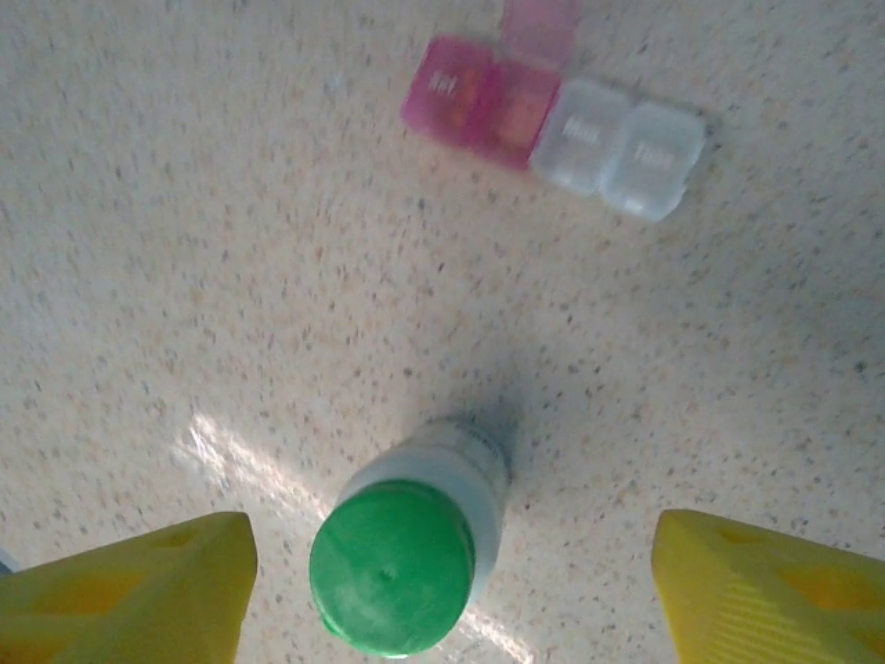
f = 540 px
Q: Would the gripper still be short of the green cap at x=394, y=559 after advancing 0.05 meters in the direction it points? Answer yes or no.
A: No.
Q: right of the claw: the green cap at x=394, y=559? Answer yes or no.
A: No.
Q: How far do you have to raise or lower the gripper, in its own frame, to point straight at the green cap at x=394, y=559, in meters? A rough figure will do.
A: down: 0.03
